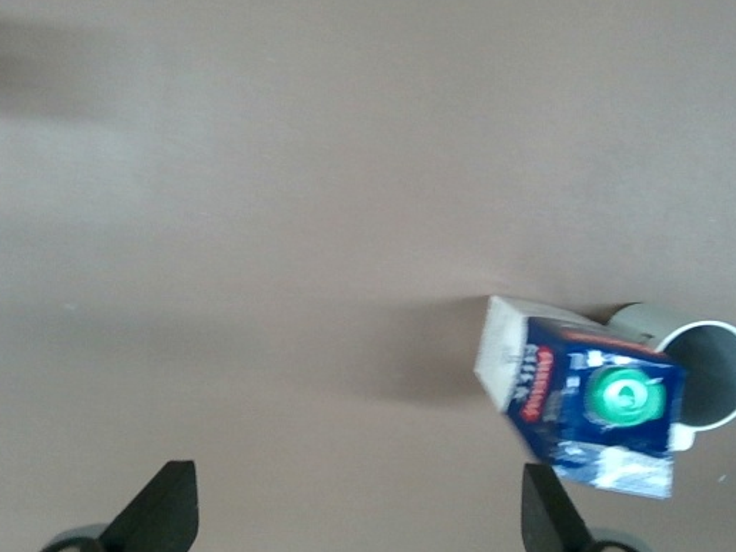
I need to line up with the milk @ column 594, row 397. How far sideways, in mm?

Right 116 millimeters.

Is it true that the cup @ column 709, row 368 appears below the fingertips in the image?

No.

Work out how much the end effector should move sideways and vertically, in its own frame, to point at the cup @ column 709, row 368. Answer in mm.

Right 266 millimeters, then down 29 millimeters.

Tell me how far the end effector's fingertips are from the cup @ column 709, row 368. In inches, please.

Approx. 15.2 inches.

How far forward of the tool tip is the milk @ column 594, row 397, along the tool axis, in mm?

Approx. 128 millimeters.

